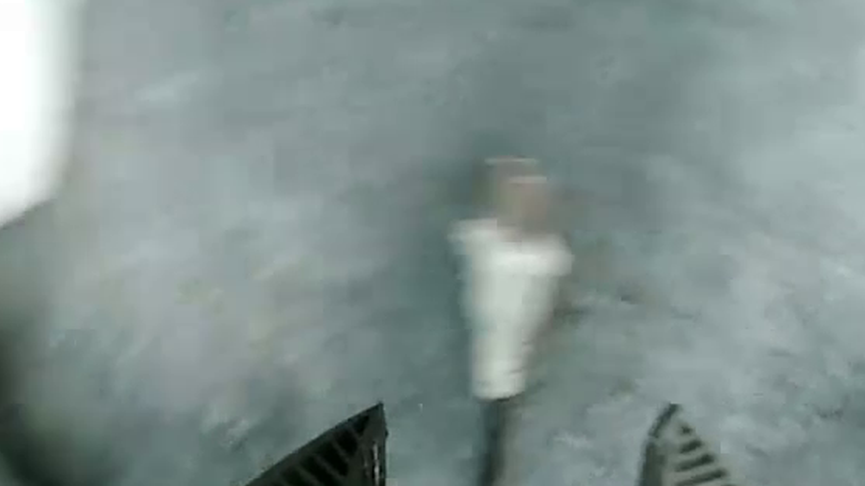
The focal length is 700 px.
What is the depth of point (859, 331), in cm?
15.9
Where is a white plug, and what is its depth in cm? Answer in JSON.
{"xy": [517, 263], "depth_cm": 15.8}
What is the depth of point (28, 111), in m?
0.14
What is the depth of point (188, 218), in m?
0.16
